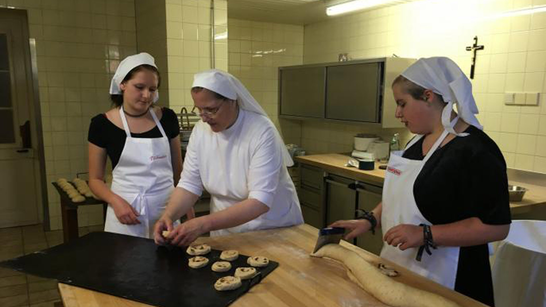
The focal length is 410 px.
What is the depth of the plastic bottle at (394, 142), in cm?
371.9
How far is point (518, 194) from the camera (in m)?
2.46
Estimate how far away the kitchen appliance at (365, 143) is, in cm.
388.1
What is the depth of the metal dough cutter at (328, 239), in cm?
145.8
